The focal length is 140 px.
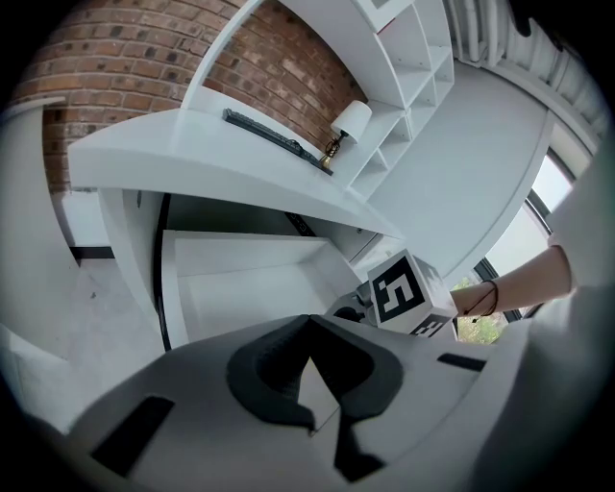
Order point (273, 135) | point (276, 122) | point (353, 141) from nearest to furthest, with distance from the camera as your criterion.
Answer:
point (273, 135) → point (276, 122) → point (353, 141)

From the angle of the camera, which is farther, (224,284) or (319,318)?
(224,284)

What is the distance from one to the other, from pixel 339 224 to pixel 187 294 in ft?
1.13

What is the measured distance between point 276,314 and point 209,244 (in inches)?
6.27

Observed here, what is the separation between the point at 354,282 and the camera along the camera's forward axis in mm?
324

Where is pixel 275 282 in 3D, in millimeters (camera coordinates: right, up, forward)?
(-58, -70, 285)

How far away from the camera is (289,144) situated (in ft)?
1.45

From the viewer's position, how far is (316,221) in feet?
1.30

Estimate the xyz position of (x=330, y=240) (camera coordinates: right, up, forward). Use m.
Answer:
(0.067, 0.019, 0.372)

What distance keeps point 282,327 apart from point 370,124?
83.8cm

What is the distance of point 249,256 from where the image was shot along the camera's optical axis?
24.1 centimetres

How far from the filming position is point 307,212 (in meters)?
0.10

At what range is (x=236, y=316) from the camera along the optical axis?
0.20 metres

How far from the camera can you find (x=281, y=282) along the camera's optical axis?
0.29 m

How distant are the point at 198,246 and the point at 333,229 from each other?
0.30 m

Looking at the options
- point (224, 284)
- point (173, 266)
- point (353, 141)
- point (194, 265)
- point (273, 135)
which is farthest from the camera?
point (353, 141)

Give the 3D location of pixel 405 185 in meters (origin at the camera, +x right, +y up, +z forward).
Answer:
(0.674, 0.417, 0.814)

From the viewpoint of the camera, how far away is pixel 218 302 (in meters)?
0.20

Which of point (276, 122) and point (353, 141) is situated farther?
point (353, 141)

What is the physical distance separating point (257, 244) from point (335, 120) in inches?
25.56

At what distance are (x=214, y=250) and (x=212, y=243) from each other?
1.4 cm

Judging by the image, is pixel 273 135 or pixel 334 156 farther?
pixel 334 156

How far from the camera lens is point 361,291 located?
17.8cm
